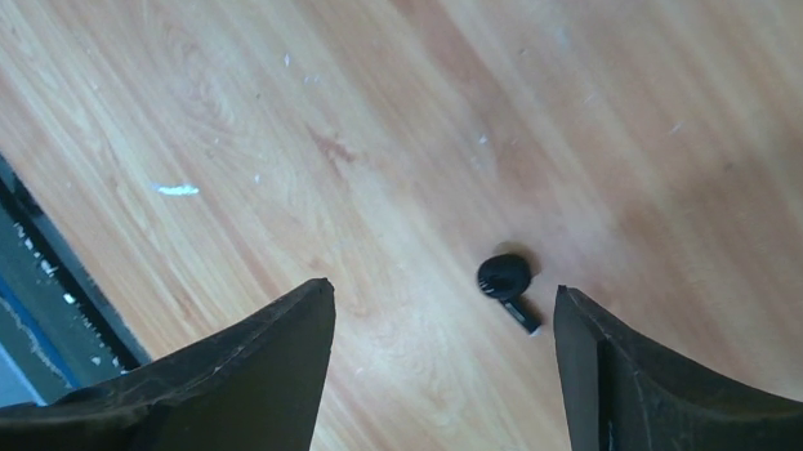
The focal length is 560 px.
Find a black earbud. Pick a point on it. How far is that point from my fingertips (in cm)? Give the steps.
Where the fingertips would meet: pixel (441, 296), depth ≈ 14.9 cm
Black earbud: pixel (504, 276), depth ≈ 18.8 cm
Ahead = object depth - fingertip depth = 18.8 - 14.9 = 3.9 cm
Right of the fingertips ≈ 2.0 cm
Down from the fingertips ≈ -0.2 cm
Straight-line distance = √(ahead² + right² + down²) = √(3.9² + 2.0² + (-0.2)²) = 4.4 cm
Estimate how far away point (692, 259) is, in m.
0.17
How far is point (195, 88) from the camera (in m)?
0.23
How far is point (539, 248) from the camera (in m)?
0.19
